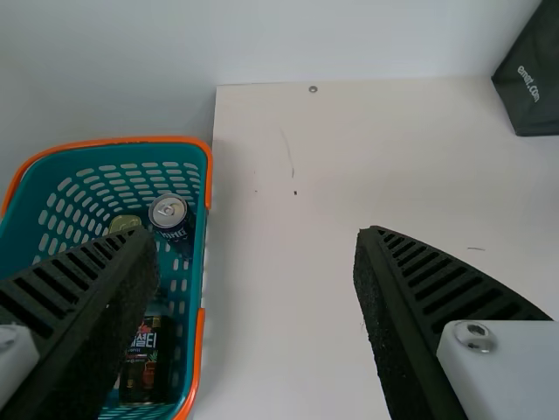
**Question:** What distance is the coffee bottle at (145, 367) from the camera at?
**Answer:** 0.467 metres

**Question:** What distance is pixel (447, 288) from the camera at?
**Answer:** 0.084 metres

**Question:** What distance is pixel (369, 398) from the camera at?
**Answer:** 0.381 metres

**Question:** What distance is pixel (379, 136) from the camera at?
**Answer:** 0.542 metres

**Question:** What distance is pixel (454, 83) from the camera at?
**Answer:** 0.587 metres

